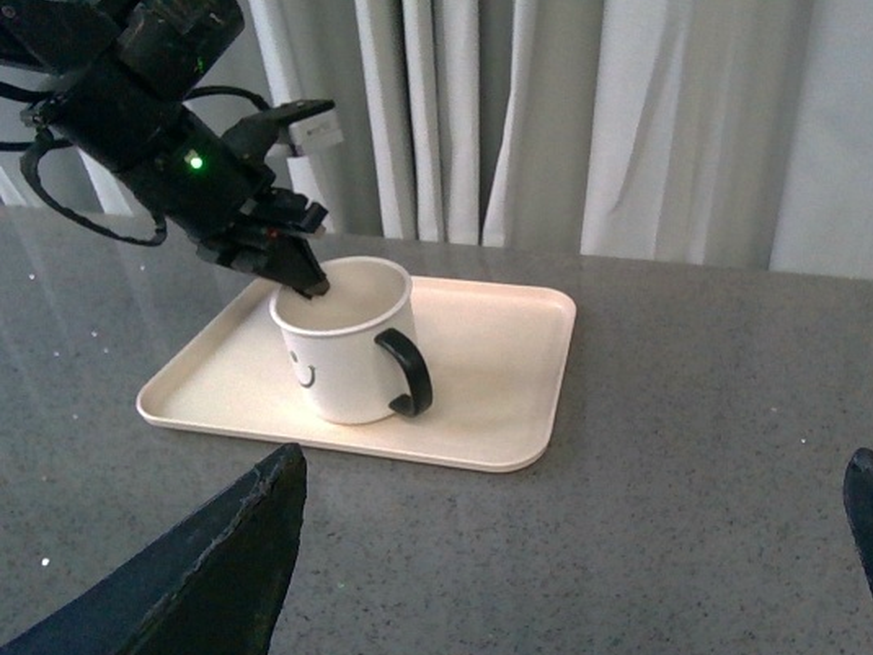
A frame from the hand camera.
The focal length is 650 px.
How far must you still advance to be level with the plate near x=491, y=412? Roughly is fine.
=> 30 cm
Is the mug to the gripper's left or to its right?
=> Left
Does the plate lie left or right of the jaws?
=> Left
What is the remaining forward travel for the fingers to reach the mug? Roughly is fine.
=> 28 cm
